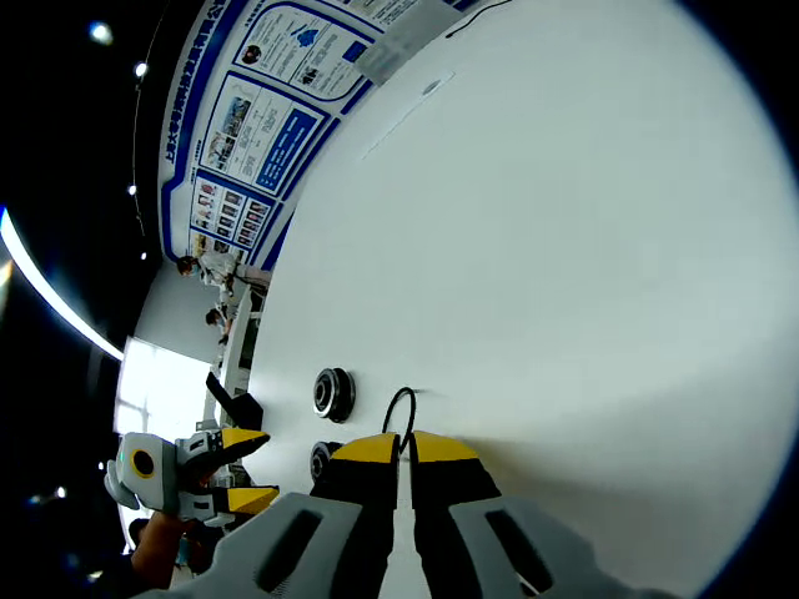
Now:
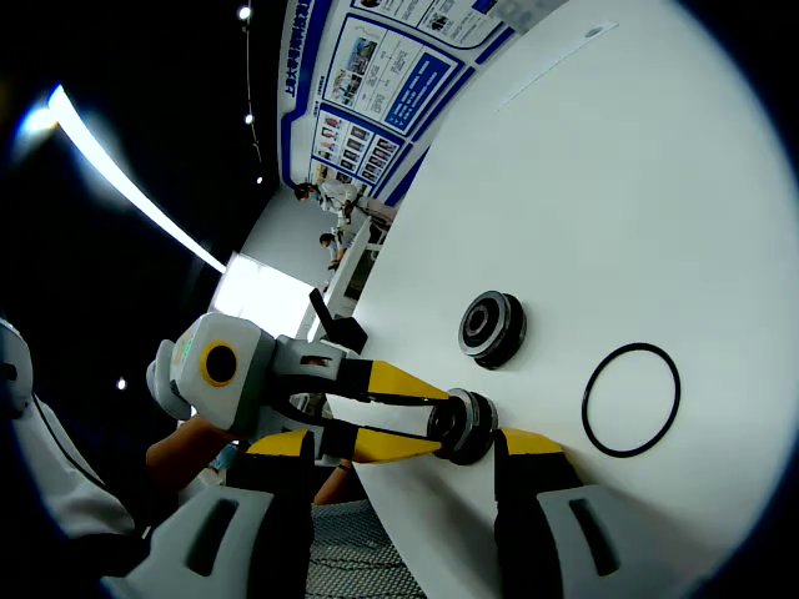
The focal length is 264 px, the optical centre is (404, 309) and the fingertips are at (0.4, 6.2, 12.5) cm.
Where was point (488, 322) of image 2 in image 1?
[326, 392]
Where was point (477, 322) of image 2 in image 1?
[320, 393]
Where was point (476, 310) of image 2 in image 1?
[318, 384]
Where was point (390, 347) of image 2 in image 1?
[280, 416]
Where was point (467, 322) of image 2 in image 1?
[315, 394]
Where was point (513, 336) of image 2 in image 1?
[345, 397]
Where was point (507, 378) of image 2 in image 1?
[350, 427]
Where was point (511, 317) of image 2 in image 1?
[339, 385]
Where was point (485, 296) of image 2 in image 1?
[323, 373]
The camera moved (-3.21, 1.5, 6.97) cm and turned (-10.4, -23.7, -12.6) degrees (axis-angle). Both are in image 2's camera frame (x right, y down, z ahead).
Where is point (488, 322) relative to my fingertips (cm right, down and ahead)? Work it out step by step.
In image 1: (326, 392)
Lens distortion: too large to triangulate
Depth by eye ≈ 13.8 cm
Right of the camera ≈ 4.6 cm
Down from the camera ≈ 0.7 cm
From the fingertips = (right, down, depth) - fingertips = (4.6, 0.7, 13.8) - (0.4, 6.2, 12.5) = (4.2, -5.5, 1.3) cm
Would the fingertips close on that exact spot? no
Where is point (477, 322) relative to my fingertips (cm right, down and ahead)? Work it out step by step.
In image 1: (320, 393)
Lens distortion: too large to triangulate
Depth by eye ≈ 15.2 cm
Right of the camera = (x - centre x) * depth / focal length = (477 - 404) * 15.2 / 264 = 4.2 cm
Down from the camera = (y - centre y) * depth / focal length = (322 - 309) * 15.2 / 264 = 0.7 cm
From the fingertips = (right, down, depth) - fingertips = (4.2, 0.7, 15.2) - (0.4, 6.2, 12.5) = (3.8, -5.5, 2.7) cm
Would the fingertips close on that exact spot? no
